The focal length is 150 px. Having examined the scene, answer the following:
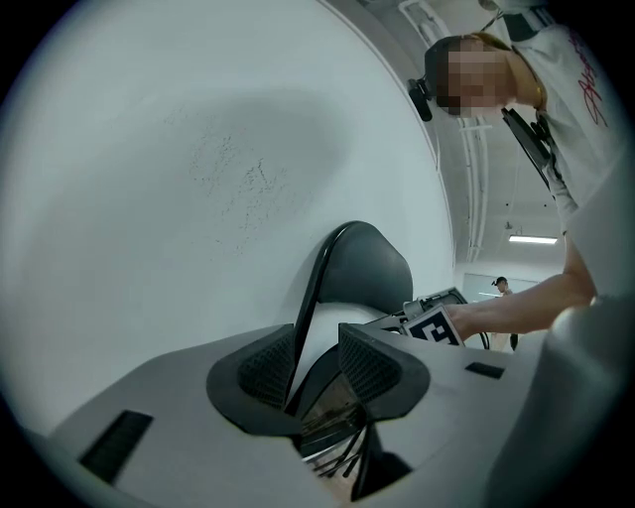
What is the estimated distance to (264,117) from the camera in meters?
0.178

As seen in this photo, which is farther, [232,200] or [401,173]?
[401,173]

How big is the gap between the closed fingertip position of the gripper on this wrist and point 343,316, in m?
0.226

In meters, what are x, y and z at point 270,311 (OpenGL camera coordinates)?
(-0.070, -0.088, -0.212)

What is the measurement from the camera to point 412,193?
0.557m

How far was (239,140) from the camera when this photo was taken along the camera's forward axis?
164 mm

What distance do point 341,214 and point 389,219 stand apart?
0.212 m

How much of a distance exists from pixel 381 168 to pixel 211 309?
1.659 ft

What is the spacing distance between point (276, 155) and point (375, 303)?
0.383 metres

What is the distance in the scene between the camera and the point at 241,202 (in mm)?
178

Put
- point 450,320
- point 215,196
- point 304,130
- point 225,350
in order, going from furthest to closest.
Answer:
point 304,130 > point 215,196 > point 450,320 > point 225,350

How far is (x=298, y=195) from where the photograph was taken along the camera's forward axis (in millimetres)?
229

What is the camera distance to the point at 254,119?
0.558 feet

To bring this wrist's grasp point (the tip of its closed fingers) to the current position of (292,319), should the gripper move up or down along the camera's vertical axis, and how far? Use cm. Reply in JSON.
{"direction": "down", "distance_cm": 5.9}

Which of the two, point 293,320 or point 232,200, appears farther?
point 293,320

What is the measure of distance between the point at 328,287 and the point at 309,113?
331 millimetres

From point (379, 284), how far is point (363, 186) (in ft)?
0.799

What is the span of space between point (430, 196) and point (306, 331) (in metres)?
1.047

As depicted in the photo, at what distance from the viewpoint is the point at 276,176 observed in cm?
20.3

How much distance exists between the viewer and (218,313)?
0.545 ft

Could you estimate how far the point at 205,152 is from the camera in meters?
0.141

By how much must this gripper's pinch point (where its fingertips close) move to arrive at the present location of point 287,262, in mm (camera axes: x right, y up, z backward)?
(-54, 39, -116)

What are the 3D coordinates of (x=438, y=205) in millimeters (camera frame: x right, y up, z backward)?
(974, 381, -986)

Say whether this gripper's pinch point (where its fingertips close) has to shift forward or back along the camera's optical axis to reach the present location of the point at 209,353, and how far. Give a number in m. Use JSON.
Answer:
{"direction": "back", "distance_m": 0.054}

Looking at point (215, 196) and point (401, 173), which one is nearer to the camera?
point (215, 196)

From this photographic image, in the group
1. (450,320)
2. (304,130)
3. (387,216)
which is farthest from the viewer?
(387,216)

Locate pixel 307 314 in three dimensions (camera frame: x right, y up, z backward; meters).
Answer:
(-0.018, -0.107, -0.251)
